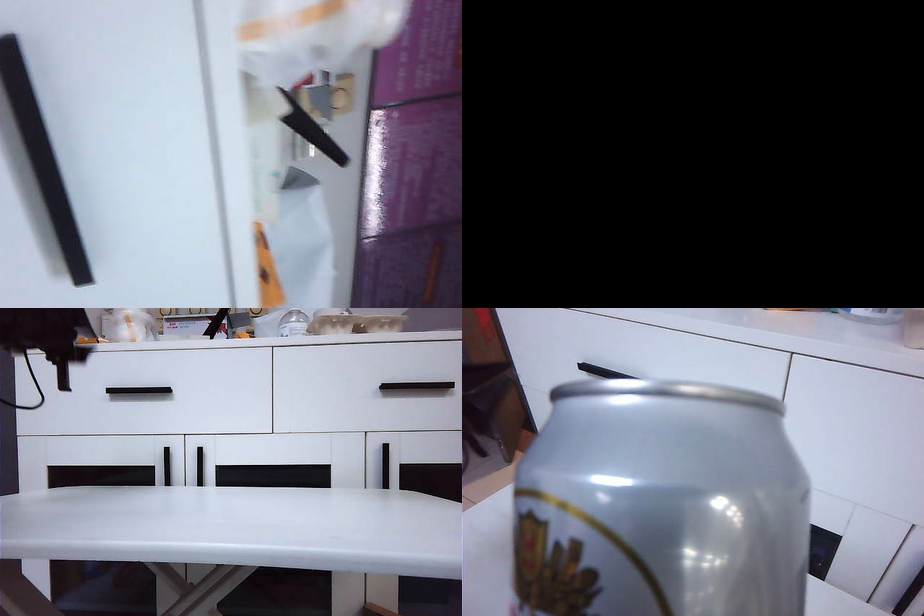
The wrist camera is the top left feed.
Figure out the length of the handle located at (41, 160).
~150 millimetres
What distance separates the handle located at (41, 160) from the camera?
~233 millimetres
